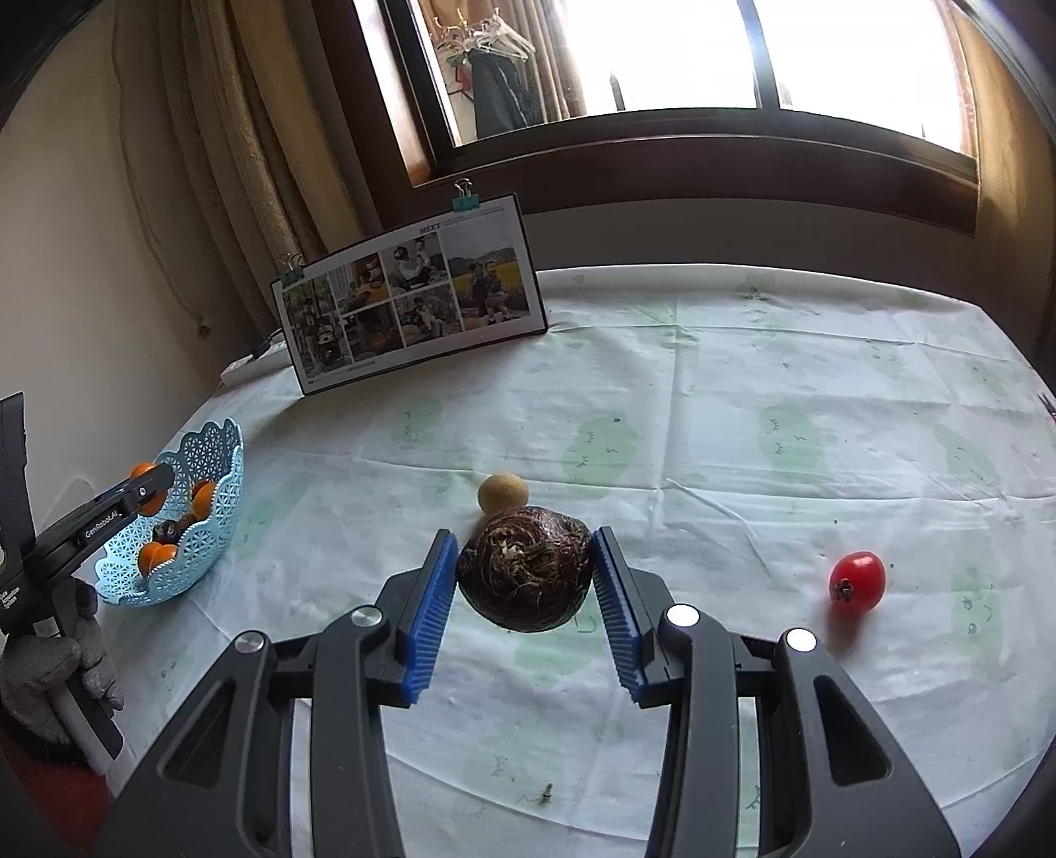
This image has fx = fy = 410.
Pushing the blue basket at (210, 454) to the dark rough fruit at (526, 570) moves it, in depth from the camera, closer
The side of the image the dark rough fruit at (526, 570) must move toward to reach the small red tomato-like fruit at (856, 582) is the right.
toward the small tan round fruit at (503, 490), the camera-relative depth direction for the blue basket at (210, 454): closer
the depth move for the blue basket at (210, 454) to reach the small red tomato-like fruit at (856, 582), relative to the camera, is closer
